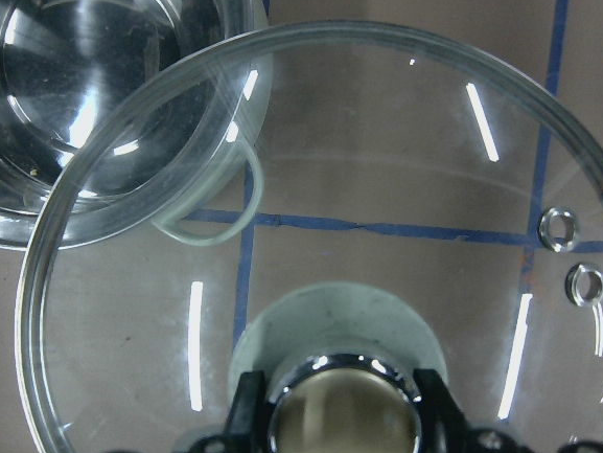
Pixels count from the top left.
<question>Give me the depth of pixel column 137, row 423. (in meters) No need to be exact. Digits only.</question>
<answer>0.37</answer>
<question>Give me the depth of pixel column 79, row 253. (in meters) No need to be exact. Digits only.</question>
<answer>0.40</answer>
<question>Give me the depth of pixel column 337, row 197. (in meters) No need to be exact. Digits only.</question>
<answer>0.40</answer>
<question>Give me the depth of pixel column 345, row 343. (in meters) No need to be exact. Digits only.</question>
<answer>0.14</answer>
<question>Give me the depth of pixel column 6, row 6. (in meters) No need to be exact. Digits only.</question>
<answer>0.34</answer>
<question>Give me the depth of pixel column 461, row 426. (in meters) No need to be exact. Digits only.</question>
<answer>0.12</answer>
